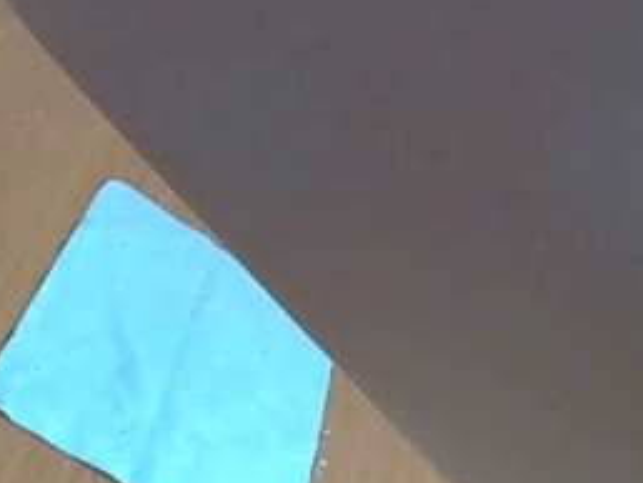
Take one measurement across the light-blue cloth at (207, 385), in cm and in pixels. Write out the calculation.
True size ≈ 13.5 cm
Edge pixels: (40, 285), (317, 452)
Apparent size = √((317 − 40)² + (452 − 285)²) = 323 px
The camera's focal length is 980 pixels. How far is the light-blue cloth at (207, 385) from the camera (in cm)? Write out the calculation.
Depth = focal length × true size ÷ apparent size = 980 × 13.5 ÷ 323 = 41.0 cm
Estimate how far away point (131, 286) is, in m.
0.411
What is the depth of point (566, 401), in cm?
10.8
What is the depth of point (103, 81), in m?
0.091
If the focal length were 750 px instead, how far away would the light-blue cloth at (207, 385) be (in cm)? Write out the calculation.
Depth = focal length × true size ÷ apparent size = 750 × 13.5 ÷ 323 = 31.3 cm
